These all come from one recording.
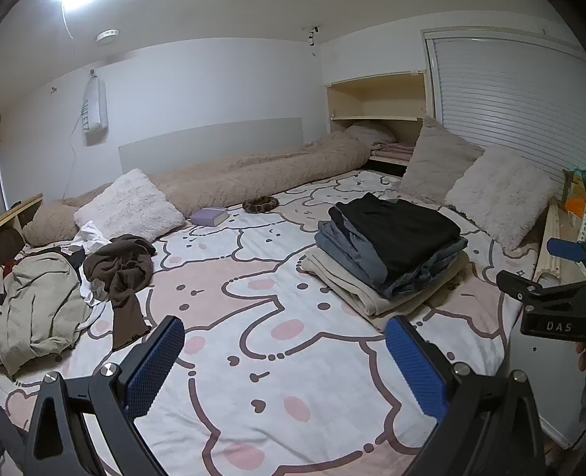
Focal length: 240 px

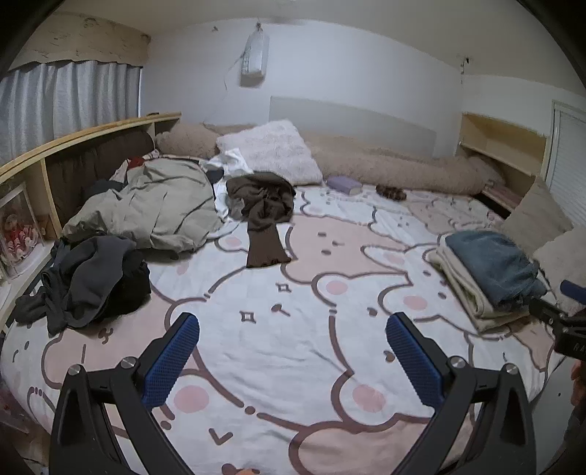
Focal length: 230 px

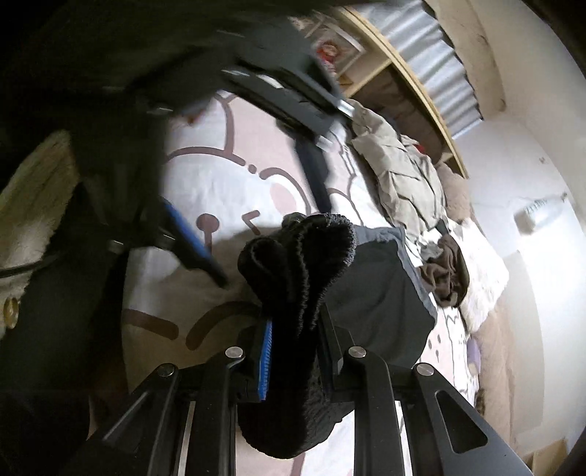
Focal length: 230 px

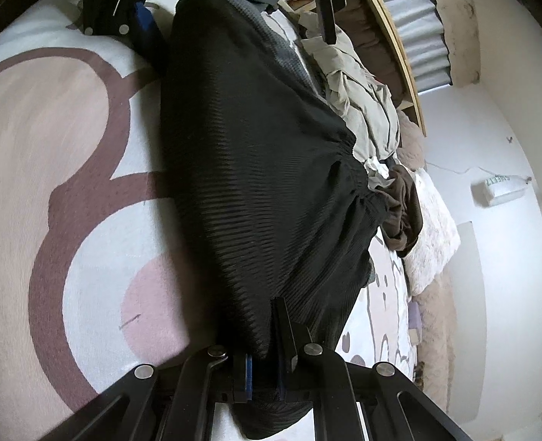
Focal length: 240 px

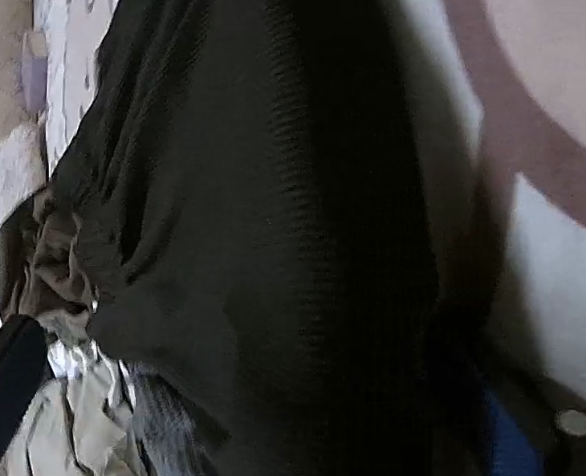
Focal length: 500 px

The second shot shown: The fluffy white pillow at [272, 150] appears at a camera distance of 86.1 cm.
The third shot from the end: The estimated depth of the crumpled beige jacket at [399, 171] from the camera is 49.1 cm.
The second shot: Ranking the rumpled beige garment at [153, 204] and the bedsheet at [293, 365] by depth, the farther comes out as the rumpled beige garment.
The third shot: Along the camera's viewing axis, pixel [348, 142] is 54.3 cm out.
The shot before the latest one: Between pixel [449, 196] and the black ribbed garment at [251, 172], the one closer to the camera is the black ribbed garment at [251, 172].
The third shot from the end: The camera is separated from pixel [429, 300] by 42.0 cm.
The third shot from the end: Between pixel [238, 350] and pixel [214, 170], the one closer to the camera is pixel [238, 350].
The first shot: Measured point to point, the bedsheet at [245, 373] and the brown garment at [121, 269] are 47.2 cm apart.
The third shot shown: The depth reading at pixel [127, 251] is 13.1 cm.
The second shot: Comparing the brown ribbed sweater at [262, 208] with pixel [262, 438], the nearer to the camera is pixel [262, 438].
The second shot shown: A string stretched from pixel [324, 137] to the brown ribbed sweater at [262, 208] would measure 75.4 cm.
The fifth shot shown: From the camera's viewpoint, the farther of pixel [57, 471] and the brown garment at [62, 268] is the brown garment at [62, 268].
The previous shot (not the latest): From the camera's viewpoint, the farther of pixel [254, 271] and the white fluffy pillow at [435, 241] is the white fluffy pillow at [435, 241].
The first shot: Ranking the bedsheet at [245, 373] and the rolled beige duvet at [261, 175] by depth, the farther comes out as the rolled beige duvet.
